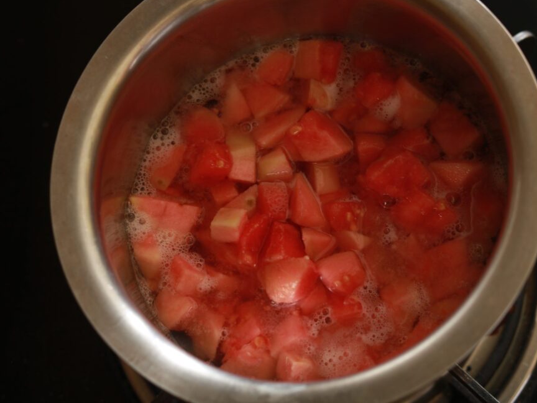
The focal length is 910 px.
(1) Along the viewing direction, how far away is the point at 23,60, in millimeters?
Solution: 405 millimeters
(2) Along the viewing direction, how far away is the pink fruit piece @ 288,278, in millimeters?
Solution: 360 millimeters
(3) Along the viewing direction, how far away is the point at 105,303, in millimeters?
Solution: 311 millimeters
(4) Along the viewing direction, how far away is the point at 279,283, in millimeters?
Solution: 361 millimeters
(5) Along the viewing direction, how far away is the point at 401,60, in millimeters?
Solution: 382 millimeters
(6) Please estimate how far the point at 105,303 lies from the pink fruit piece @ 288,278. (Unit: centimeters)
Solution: 8.0 centimeters
